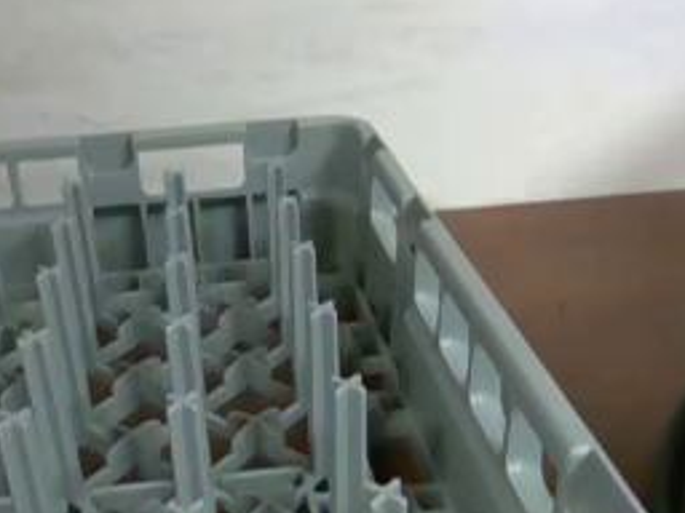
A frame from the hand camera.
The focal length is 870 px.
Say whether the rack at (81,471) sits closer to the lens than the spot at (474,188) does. yep
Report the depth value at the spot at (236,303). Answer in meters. 0.480 m.
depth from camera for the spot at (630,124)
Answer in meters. About 0.649 m.
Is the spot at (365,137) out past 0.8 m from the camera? nope
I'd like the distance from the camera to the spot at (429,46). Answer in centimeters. The depth is 59.9 cm.
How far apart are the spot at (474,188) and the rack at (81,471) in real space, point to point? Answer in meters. That's roughly 0.378 m.
